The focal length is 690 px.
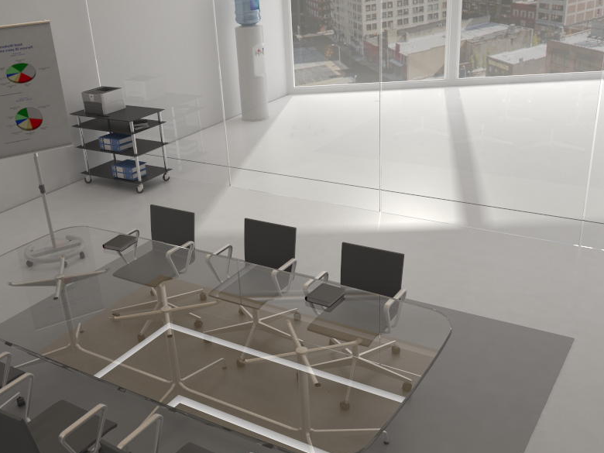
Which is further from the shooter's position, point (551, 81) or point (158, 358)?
point (551, 81)

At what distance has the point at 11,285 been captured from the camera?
13.9 feet

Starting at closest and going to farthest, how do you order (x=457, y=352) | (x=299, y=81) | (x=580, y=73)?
(x=457, y=352)
(x=580, y=73)
(x=299, y=81)

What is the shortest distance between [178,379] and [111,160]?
5.83 metres

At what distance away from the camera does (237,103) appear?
24.2ft

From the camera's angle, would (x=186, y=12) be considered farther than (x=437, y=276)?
Yes

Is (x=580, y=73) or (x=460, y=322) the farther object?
(x=580, y=73)

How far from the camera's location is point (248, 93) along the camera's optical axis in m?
7.24

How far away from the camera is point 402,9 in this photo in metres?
6.07

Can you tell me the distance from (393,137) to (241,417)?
13.5ft

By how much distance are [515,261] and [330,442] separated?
3493 mm

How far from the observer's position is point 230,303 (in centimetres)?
389

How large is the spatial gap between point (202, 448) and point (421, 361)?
113cm

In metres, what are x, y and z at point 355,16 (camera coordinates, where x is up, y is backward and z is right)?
(1.91, -6.32, 0.48)

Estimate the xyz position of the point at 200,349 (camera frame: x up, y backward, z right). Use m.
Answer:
(-0.63, -3.47, -0.52)

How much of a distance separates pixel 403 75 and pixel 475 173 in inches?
43.4

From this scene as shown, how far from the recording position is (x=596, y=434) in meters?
3.84

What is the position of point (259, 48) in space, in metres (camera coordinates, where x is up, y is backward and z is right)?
(1.80, -6.97, -0.43)

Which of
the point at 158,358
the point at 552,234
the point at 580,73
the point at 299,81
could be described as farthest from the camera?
the point at 299,81

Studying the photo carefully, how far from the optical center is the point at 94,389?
14.4ft

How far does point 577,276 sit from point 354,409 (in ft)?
10.6

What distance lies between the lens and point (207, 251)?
6.28m

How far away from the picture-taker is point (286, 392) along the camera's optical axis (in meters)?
3.12
